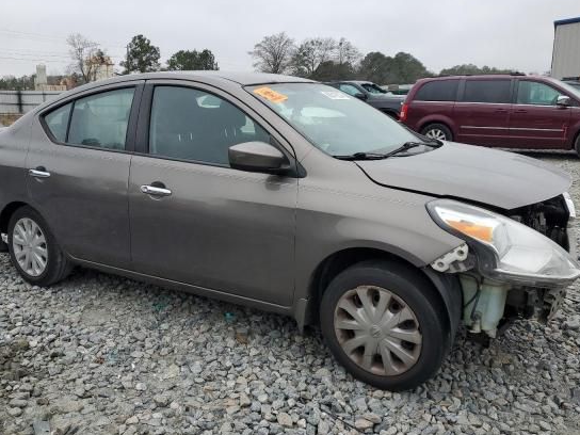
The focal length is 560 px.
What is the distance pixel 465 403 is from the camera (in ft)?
9.58

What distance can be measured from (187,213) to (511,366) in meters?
2.09

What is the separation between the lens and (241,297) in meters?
3.38

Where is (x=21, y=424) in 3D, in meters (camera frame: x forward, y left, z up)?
(2.75, 1.34, -1.04)

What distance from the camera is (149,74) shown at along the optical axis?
12.7ft

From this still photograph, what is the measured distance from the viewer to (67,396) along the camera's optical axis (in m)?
3.00

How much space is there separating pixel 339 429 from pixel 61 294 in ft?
8.63

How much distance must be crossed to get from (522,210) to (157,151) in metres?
2.21

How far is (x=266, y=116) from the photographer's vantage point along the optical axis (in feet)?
10.8

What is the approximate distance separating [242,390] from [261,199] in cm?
105

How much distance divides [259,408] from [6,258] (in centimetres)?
349

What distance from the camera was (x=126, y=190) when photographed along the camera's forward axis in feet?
12.0

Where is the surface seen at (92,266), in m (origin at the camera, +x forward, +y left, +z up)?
(4.08, 1.45, -0.36)

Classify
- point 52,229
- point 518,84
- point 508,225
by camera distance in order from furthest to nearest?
point 518,84
point 52,229
point 508,225

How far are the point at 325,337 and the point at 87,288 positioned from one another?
2259 mm

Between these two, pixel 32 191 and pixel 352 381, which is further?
pixel 32 191

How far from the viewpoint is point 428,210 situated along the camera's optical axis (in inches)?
109

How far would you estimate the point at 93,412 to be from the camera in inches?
113

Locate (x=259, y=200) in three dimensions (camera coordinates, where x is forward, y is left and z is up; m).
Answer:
(3.17, 0.17, 0.09)

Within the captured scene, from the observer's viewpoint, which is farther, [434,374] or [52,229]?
[52,229]

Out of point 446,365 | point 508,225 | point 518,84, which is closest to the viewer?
point 508,225

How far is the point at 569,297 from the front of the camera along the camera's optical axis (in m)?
4.17
